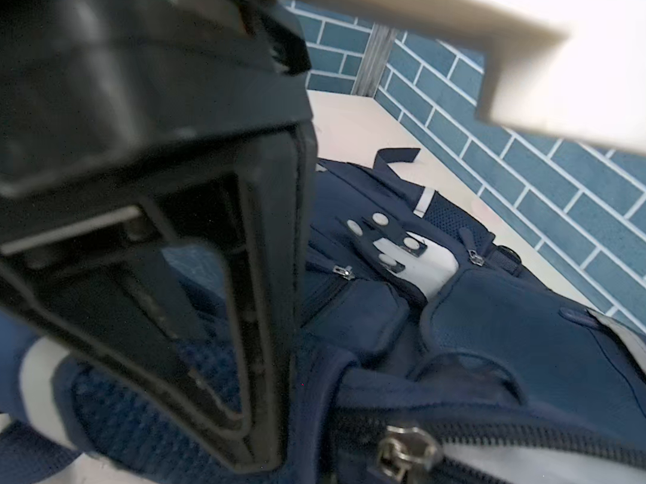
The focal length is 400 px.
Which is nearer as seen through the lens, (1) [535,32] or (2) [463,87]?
(1) [535,32]

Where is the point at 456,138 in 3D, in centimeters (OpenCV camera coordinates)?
(22.8, -16.2, 66.7)

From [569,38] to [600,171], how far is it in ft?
1.780

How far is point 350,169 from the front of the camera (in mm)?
435

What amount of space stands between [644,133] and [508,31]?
0.027 meters

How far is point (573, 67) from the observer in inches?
2.39

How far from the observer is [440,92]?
2.241 feet

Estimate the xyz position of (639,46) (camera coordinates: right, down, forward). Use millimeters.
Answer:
(48, -28, 58)

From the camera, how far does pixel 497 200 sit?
616 millimetres

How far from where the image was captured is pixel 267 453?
0.309 ft

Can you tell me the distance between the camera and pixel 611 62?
0.194 feet

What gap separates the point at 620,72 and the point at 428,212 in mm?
361

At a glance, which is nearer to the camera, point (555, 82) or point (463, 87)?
point (555, 82)

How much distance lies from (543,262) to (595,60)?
21.44 inches

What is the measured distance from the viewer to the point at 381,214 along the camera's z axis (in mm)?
387

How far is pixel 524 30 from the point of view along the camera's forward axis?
0.201 feet

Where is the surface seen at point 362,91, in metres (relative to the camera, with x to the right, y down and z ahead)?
(0.083, -0.275, 0.803)

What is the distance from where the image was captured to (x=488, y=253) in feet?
1.277

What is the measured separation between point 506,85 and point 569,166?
553 millimetres

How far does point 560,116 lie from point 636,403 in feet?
0.690
